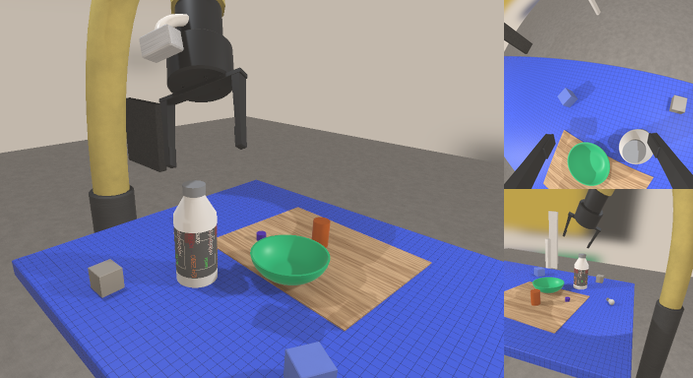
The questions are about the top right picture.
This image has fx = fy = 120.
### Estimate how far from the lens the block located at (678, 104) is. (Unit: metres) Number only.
0.218

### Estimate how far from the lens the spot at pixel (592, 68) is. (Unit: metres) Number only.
0.363

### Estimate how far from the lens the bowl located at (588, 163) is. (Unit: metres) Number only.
0.280

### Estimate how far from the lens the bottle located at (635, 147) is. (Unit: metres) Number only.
0.136

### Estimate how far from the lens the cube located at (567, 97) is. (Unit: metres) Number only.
0.323

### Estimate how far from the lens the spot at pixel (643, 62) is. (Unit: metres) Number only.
1.208

